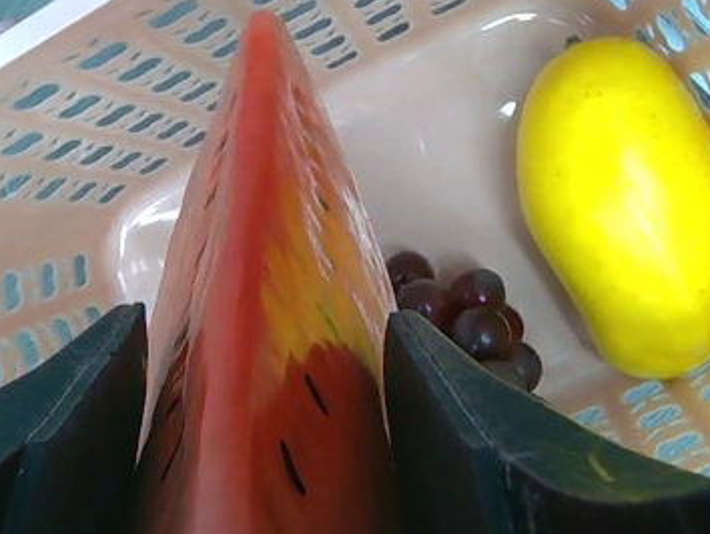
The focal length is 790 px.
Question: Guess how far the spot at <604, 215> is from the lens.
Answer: Around 262 mm.

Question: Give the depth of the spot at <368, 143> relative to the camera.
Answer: Around 319 mm.

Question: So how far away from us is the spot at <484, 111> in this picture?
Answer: Around 313 mm.

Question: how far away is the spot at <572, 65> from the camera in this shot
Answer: Around 267 mm.

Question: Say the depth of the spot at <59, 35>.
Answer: Around 177 mm.

